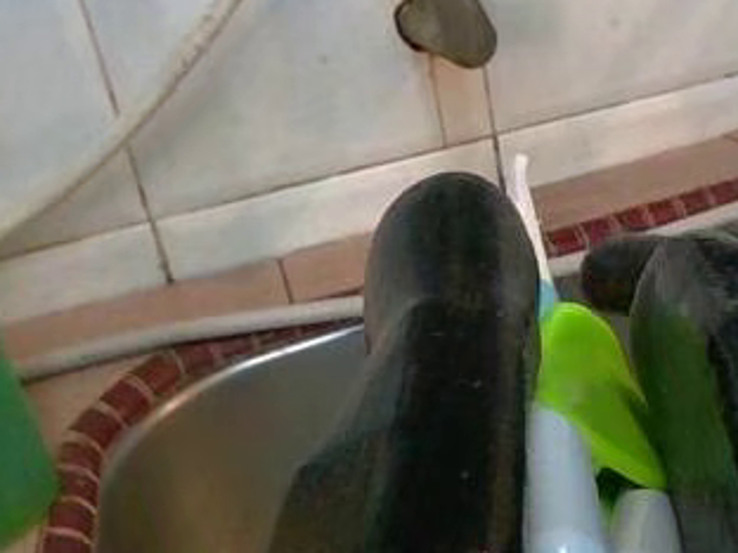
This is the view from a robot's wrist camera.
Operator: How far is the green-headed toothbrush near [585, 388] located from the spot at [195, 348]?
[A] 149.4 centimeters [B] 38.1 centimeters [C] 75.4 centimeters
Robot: B
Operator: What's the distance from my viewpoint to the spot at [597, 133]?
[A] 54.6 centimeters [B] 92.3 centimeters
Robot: A
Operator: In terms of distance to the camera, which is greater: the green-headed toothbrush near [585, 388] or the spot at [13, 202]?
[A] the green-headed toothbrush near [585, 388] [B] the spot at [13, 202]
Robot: B
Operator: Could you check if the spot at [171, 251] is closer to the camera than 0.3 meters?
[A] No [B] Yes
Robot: A
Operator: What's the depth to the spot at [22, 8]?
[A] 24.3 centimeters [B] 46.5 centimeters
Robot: B
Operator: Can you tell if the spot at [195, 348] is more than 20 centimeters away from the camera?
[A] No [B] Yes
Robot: B
